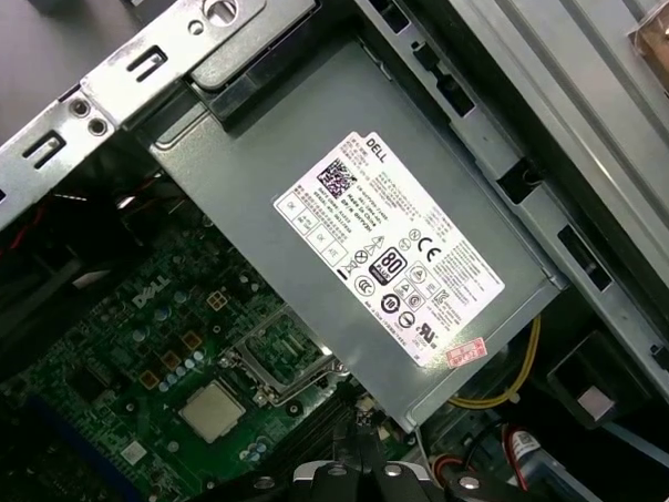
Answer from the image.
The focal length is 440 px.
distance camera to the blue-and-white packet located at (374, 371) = not in the image
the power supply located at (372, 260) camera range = 6.0 inches
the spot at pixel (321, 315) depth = 5.9 inches
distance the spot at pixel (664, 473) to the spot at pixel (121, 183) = 11.0 inches
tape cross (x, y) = no tape cross in this image
